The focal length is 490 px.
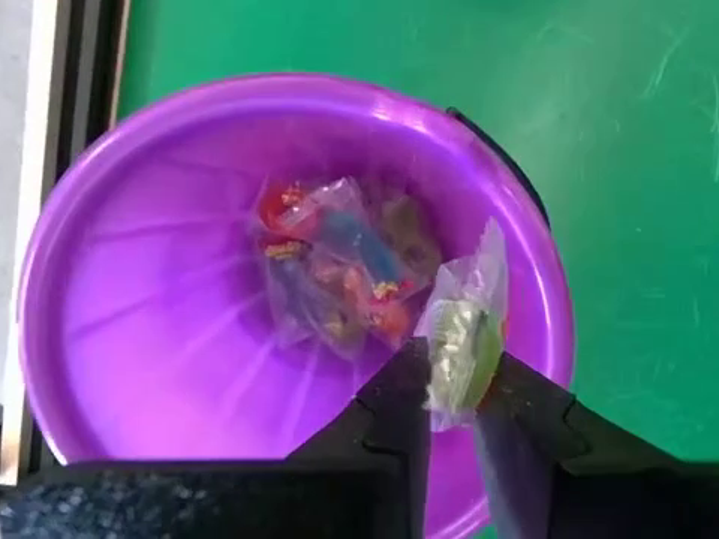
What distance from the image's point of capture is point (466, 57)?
250 mm

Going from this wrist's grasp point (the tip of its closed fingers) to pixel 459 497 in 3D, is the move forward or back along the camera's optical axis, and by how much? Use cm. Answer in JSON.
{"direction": "forward", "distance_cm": 5.9}

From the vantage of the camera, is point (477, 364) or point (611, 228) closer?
point (477, 364)

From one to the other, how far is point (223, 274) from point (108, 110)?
10.7 cm

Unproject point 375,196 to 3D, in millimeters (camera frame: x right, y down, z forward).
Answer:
(8, -35, 233)

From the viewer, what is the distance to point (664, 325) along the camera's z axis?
0.277 metres

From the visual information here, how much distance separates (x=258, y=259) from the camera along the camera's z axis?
0.269 m

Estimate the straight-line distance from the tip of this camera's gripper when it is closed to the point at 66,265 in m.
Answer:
0.119

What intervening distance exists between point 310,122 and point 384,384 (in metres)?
0.089

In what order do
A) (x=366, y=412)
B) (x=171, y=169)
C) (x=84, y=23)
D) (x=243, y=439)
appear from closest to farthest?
(x=366, y=412), (x=171, y=169), (x=243, y=439), (x=84, y=23)

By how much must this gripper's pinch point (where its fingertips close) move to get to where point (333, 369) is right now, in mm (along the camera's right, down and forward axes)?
(-35, 35, 163)

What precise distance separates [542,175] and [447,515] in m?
0.183

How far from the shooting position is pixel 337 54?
25.5 cm

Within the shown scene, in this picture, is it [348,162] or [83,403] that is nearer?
[83,403]

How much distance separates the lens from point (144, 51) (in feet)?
0.858

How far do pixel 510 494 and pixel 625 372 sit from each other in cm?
25.5

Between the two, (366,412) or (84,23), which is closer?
(366,412)

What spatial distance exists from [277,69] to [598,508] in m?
0.256

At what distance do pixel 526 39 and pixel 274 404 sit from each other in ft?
0.742

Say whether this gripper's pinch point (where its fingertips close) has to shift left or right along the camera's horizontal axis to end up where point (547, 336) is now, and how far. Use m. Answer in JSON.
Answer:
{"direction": "right", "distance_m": 0.037}

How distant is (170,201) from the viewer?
180 mm

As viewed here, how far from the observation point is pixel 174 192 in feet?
0.580

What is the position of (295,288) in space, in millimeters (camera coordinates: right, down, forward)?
(-33, 10, 264)

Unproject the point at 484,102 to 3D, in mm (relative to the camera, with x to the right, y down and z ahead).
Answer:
(67, -89, 255)

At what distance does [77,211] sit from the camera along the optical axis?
145 mm

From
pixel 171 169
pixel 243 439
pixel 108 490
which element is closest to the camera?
pixel 108 490

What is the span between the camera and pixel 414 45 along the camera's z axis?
9.87 inches
